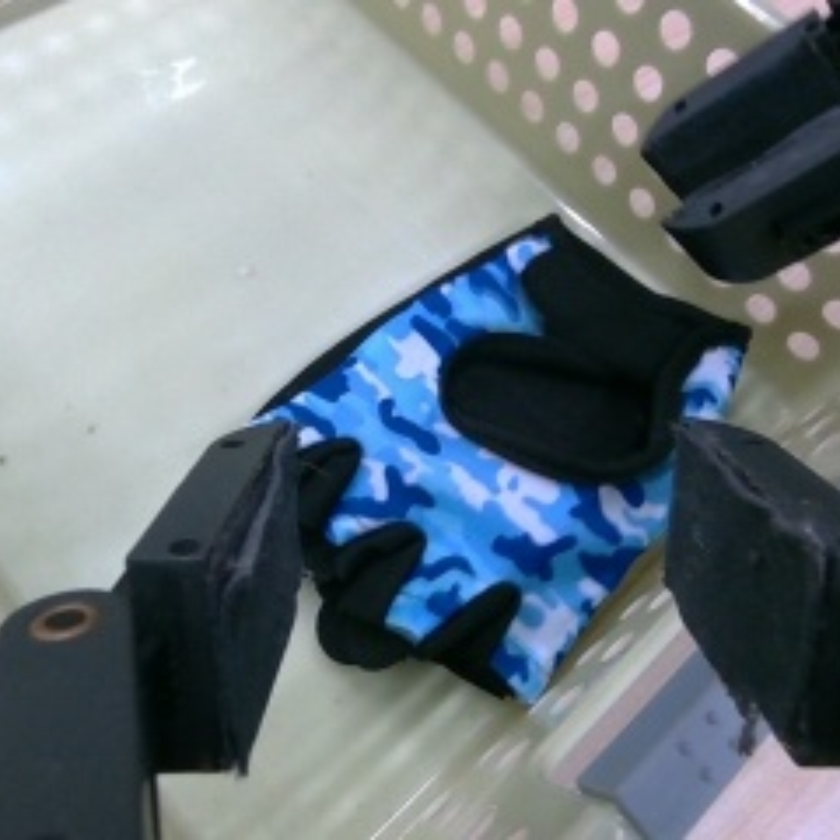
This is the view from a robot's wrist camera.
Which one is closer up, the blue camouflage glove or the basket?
The blue camouflage glove.
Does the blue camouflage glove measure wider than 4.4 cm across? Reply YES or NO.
YES.
